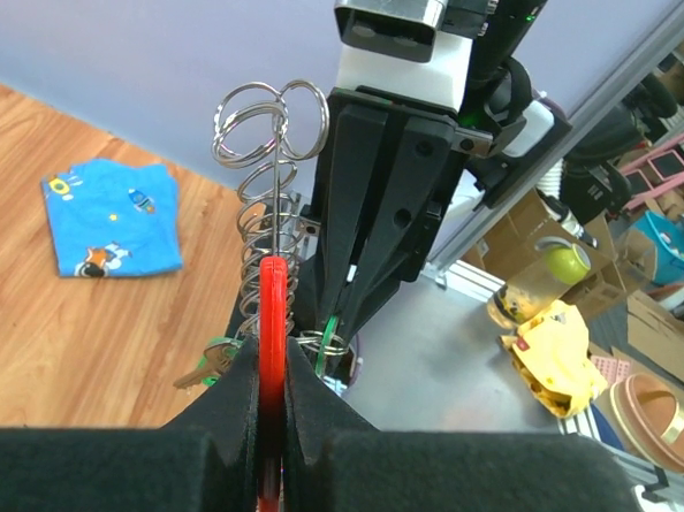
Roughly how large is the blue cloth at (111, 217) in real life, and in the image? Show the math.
Real size ≈ 15.8 cm
Endpoints: (50, 222), (175, 213)
Apparent size = √((175 − 50)² + (222 − 213)²) = 125 px
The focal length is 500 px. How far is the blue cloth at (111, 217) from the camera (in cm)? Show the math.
Depth = focal length × real size ÷ apparent size = 500 × 15.8 ÷ 125 = 63.2 cm
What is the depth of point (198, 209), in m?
0.738
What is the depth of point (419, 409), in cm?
67.1
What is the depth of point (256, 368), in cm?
12.4
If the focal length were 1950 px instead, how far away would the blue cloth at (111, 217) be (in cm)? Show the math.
Depth = focal length × real size ÷ apparent size = 1950 × 15.8 ÷ 125 = 246.5 cm
